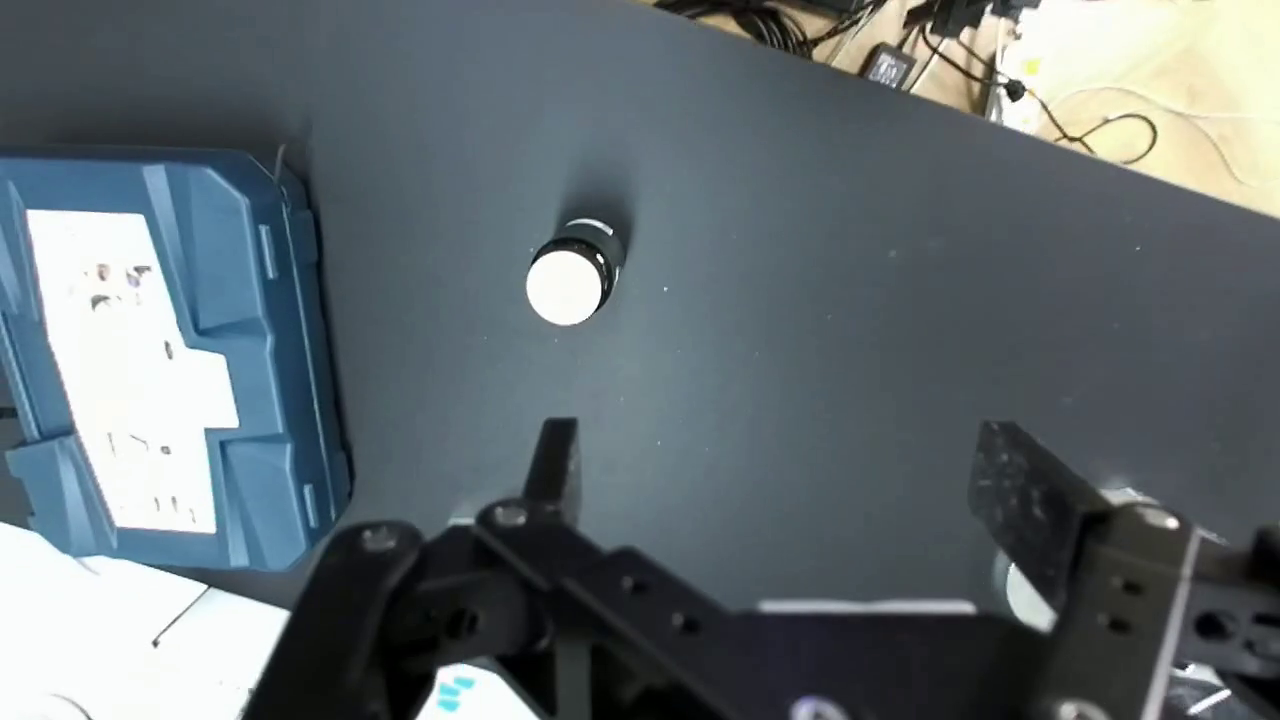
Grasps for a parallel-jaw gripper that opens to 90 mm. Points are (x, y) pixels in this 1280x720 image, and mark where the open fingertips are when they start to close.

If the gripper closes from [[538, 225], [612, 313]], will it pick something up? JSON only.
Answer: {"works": true}

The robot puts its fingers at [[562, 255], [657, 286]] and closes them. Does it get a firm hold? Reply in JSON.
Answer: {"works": false, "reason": "finger_hits_object"}

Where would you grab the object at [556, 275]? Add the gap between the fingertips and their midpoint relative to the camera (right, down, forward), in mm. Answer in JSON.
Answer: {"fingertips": [[526, 245], [614, 304]], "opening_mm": 78, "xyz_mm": [-55, -66, 546]}

